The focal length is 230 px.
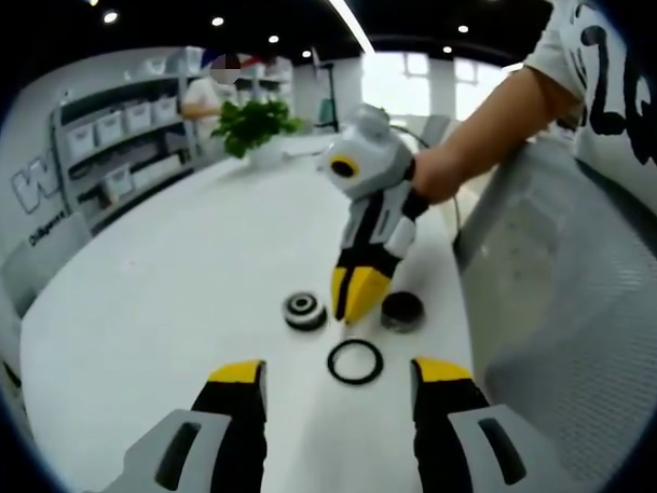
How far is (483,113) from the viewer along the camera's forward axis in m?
0.196

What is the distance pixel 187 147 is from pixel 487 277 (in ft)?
10.864

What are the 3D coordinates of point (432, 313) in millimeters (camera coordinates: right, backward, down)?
(108, -215, 69)

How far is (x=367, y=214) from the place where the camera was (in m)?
0.229

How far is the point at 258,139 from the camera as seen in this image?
2.495ft

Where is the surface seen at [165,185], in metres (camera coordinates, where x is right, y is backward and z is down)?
(-2.002, -2.235, -0.775)

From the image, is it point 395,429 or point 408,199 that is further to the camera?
point 408,199

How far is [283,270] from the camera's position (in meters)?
0.301

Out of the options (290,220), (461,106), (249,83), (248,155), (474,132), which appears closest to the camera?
(474,132)

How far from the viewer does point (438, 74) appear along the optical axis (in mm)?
3440

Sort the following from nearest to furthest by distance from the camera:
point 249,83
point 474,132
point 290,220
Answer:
point 474,132 < point 290,220 < point 249,83

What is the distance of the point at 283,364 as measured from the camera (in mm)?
183

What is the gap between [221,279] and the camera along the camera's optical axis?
294mm

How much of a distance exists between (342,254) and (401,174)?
0.098 metres

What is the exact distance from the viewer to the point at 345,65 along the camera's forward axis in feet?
12.850

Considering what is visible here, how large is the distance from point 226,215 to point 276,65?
14.562ft

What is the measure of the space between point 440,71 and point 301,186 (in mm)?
5135

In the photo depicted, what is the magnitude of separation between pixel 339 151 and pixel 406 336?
0.182 m

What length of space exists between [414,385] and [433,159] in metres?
0.214

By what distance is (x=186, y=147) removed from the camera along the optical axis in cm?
242.2

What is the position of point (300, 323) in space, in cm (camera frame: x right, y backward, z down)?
(-2.6, -20.5, 7.1)

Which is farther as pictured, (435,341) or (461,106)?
(461,106)

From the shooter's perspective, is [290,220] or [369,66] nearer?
[290,220]
